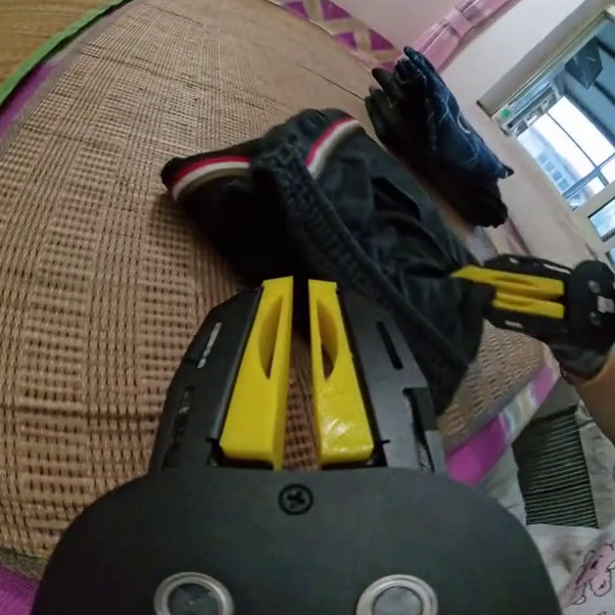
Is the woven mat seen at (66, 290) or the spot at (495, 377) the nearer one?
woven mat seen at (66, 290)

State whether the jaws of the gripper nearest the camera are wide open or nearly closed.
nearly closed

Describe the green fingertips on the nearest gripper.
The fingertips on the nearest gripper are yellow, not green.

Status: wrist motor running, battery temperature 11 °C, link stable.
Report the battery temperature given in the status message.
11 °C

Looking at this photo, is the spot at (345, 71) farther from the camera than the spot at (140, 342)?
Yes.

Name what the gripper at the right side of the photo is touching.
a dark garment

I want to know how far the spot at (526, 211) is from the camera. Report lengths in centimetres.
115.5

